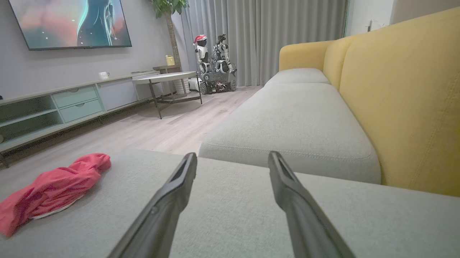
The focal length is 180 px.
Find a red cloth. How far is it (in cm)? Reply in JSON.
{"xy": [59, 185], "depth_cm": 31.2}
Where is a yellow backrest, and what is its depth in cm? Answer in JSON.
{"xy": [400, 90], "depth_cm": 44.0}
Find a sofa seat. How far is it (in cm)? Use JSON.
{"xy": [294, 120], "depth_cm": 63.7}
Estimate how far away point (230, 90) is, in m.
3.297
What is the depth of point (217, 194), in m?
0.313
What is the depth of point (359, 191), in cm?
29.9
